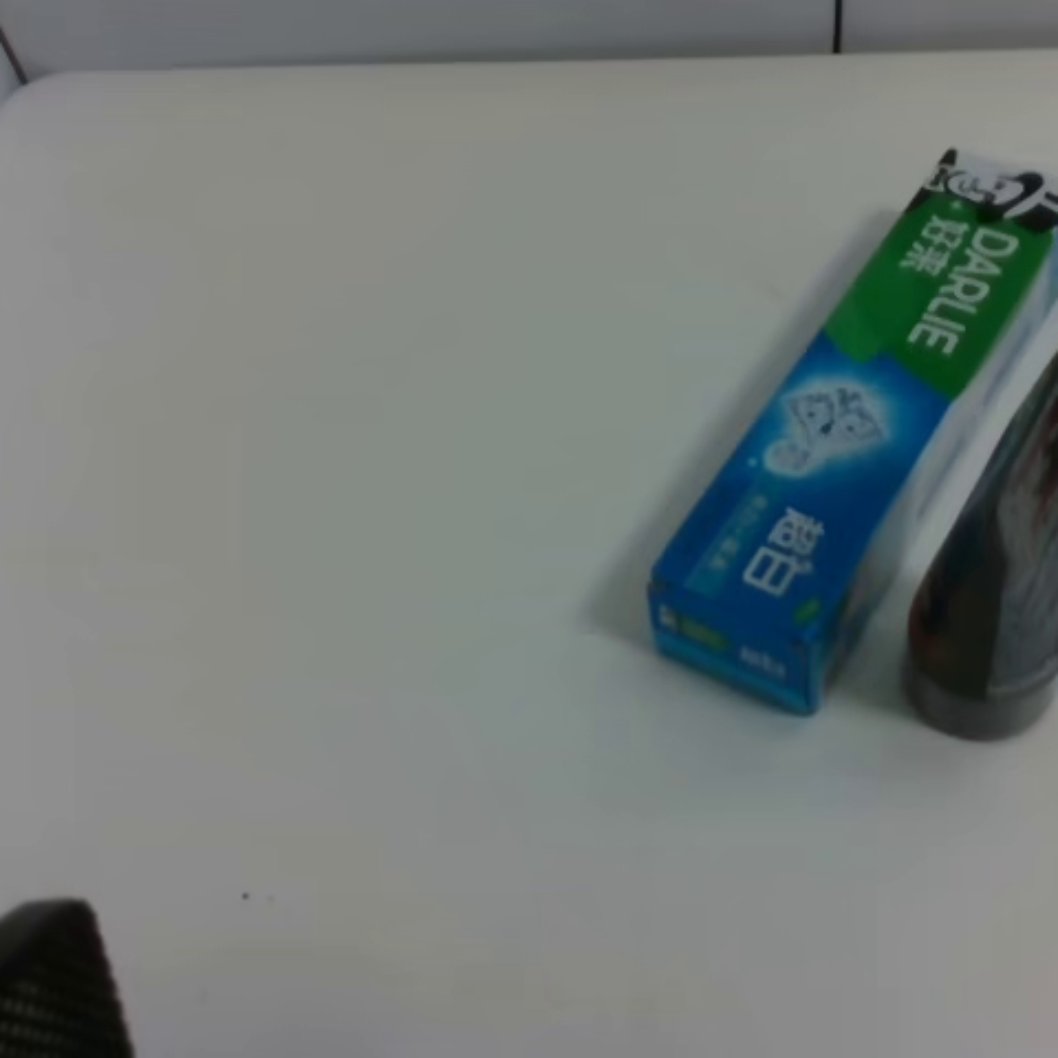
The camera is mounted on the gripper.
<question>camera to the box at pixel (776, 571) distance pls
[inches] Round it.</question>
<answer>Roughly 16 in</answer>
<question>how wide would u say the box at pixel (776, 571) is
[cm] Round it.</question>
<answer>Roughly 6 cm</answer>
